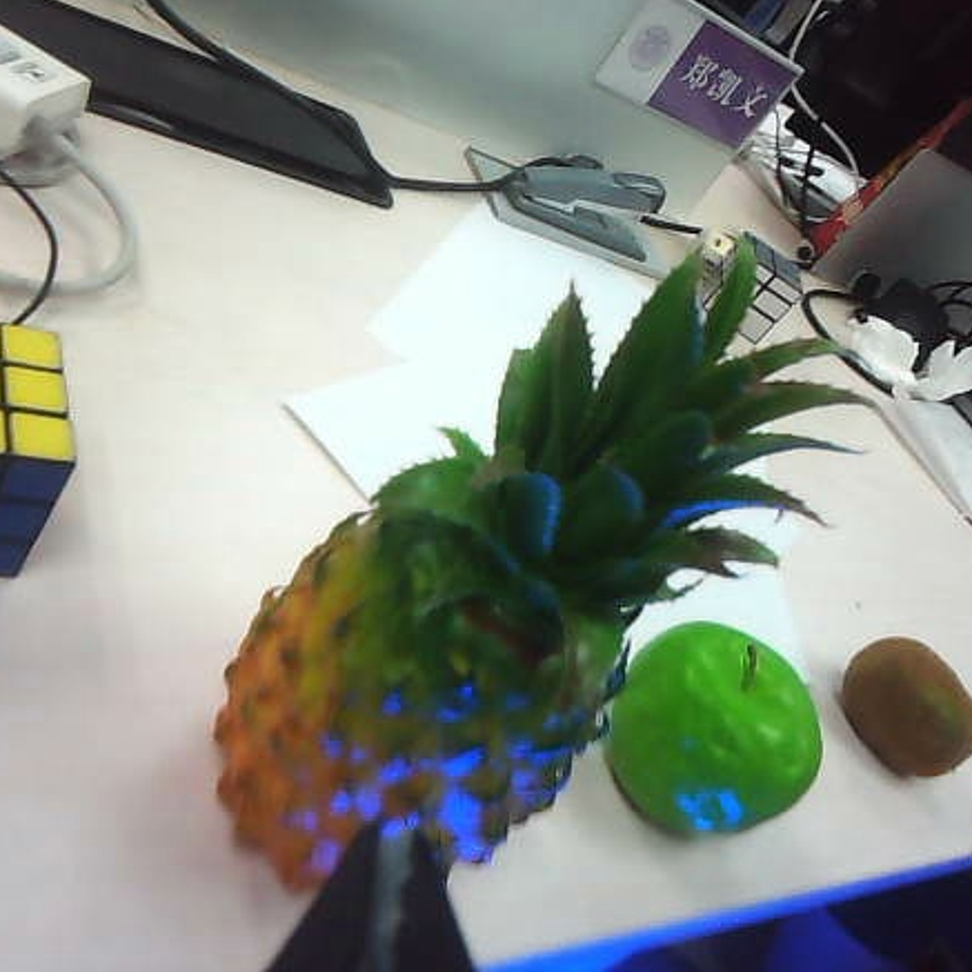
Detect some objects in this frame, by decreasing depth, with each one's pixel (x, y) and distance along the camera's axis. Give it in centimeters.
1. rubik's cube: [779, 288], 82.1 cm
2. gray stapler: [581, 203], 78.0 cm
3. white paper sheet: [488, 292], 65.0 cm
4. green apple: [712, 730], 37.1 cm
5. pineapple: [441, 663], 25.0 cm

